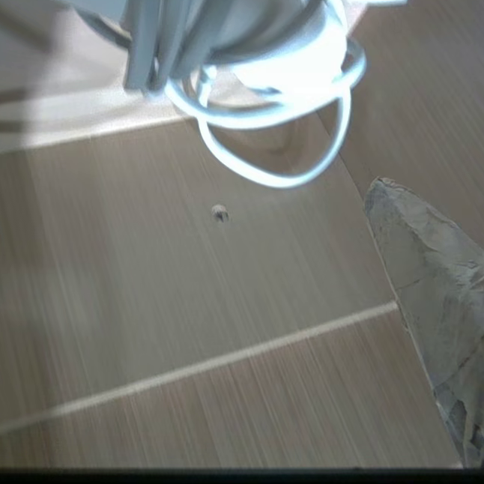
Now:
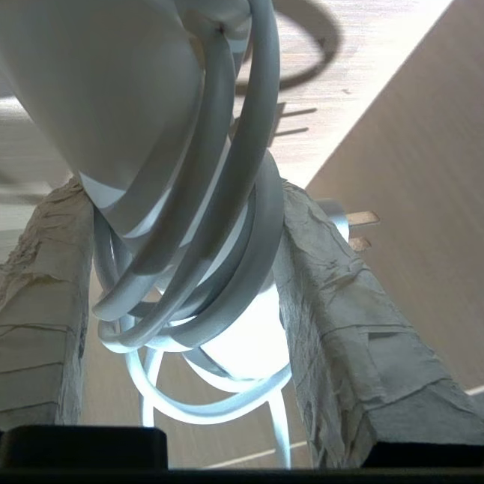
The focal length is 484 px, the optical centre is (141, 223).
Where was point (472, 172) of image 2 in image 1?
out of view
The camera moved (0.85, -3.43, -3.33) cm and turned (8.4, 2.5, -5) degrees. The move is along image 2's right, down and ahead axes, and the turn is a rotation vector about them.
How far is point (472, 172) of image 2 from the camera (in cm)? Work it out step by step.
In image 1: out of view, so can't triangulate
Depth by eye ≈ 17.4 cm
